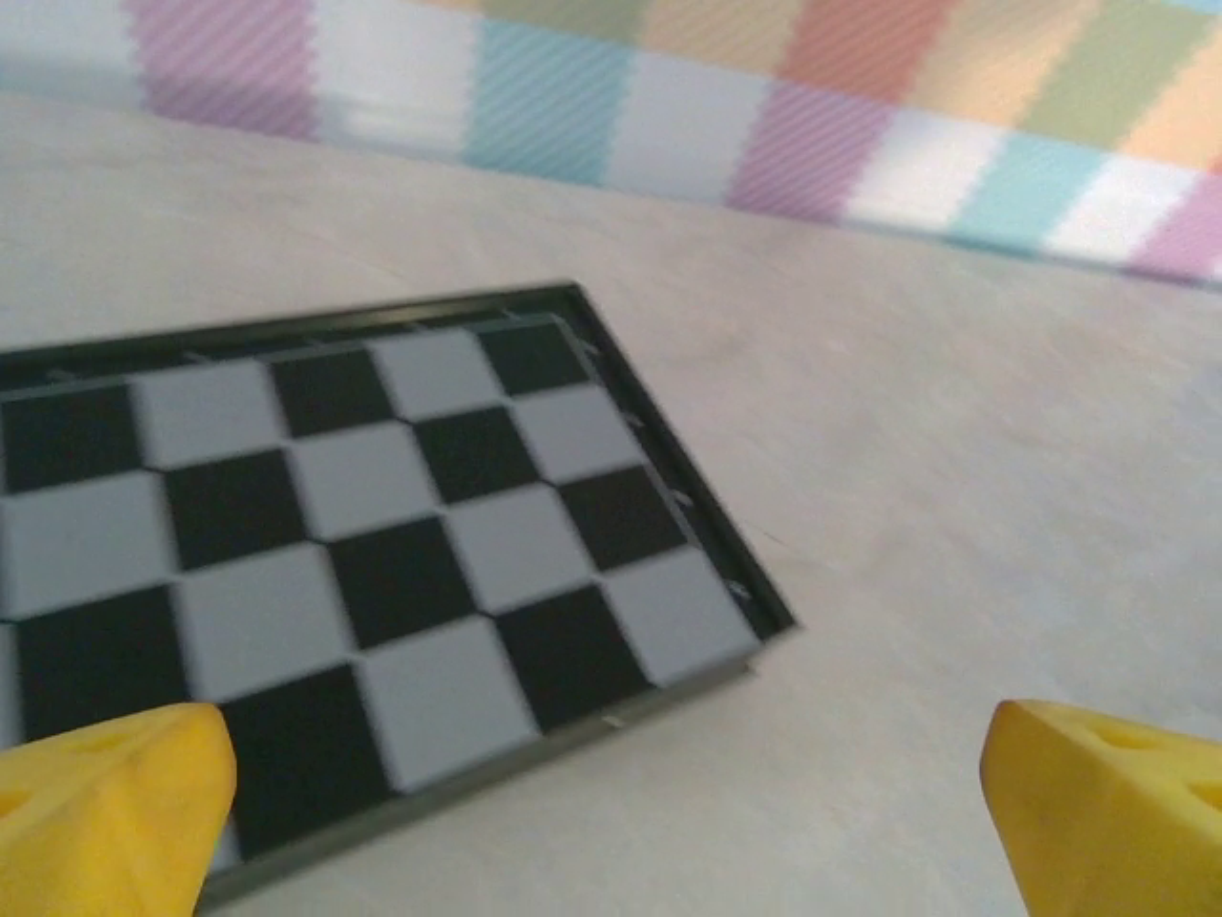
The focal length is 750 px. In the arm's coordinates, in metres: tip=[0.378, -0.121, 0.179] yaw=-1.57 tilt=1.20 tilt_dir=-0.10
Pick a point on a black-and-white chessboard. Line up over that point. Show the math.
Black-and-white chessboard: at (346, 554)
Going straight down, the gripper lands: below the picture
Gap right in the picture ≈ -0.050 m
Gap up in the picture ≈ 0.097 m
Picture right, in the arm's axes = (cos(yaw), sin(yaw)) = (cos(-1.57), sin(-1.57)) = (0.001, -1.000)
Picture up, in the arm's axes = (-sin(yaw), cos(yaw)) = (1.000, 0.001)
Move = gap right * picture right + gap up * picture up = -0.050 * (0.001, -1.000) + 0.097 * (1.000, 0.001) = (0.097, 0.050) m
New position = tip + move = (0.378, -0.121) + (0.097, 0.050) = (0.475, -0.071) m
Distance to move = sqrt(0.097^2 + 0.050^2) = 0.109 m
Lined up before the move (within 0.02 m)? 0.109 >= 0.02, so no
